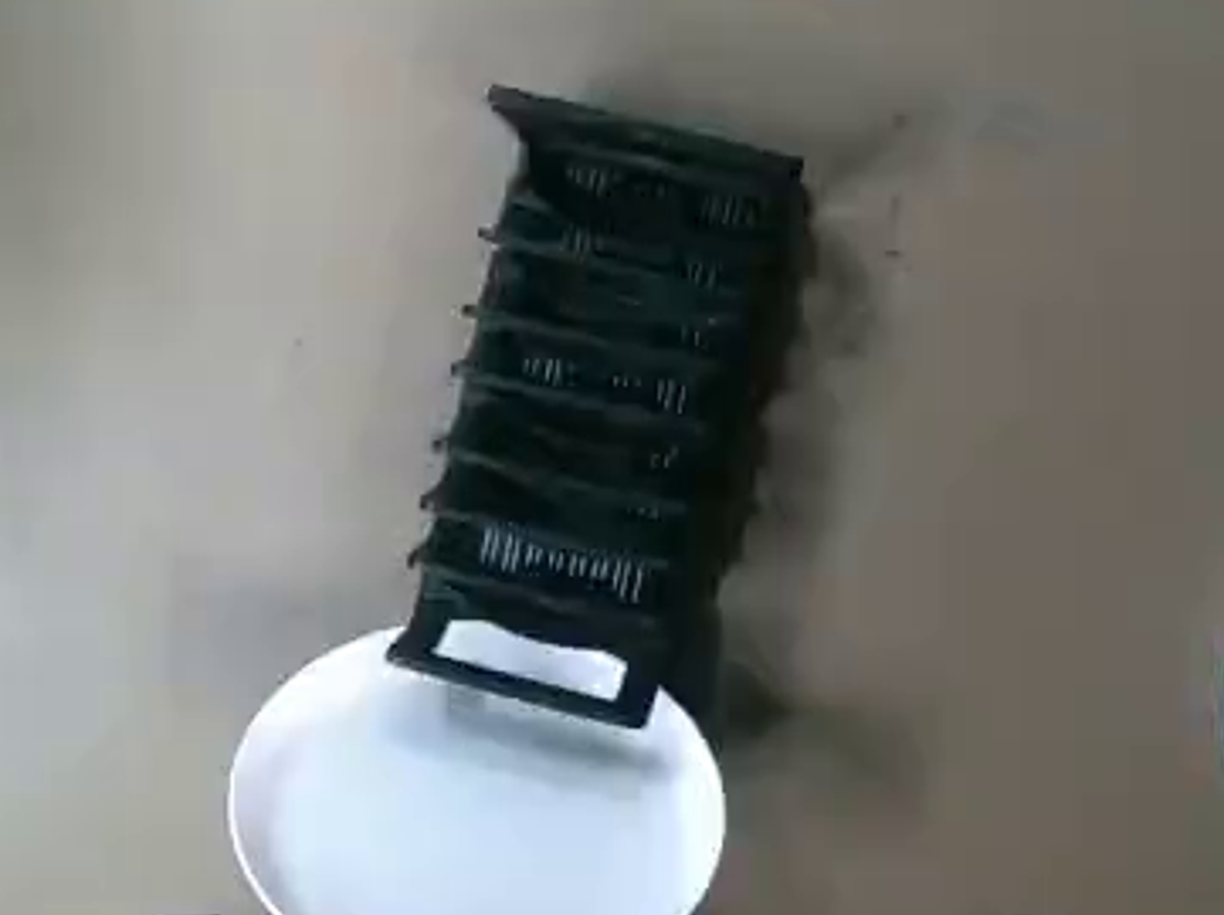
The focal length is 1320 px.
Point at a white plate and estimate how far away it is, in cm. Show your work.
Position in the image: (466, 848)
Endpoints: (230, 777), (702, 888)
Span in the image = sqrt((702 - 230)**2 + (888 - 777)**2) = 485 px
Physical span ~ 17.7 cm
Distance = focal length * physical span / span in the image = 1320 * 17.7 / 485 = 48.2 cm
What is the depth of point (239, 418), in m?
0.58
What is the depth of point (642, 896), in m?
0.48
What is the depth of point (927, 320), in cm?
55.8
